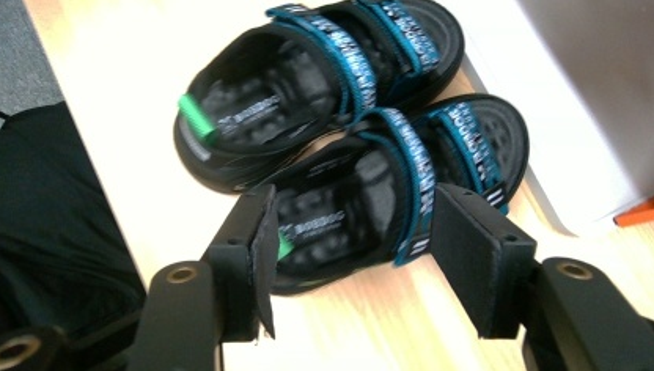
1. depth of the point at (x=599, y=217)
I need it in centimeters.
Around 22 centimeters.
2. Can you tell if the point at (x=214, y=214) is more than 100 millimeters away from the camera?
yes
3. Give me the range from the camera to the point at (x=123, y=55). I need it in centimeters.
Maybe 24 centimeters.
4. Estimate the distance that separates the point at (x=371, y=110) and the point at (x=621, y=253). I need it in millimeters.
Roughly 206 millimeters in a straight line.
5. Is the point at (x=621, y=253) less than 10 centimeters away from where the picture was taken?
no
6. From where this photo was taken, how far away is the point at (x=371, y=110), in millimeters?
Around 170 millimeters.
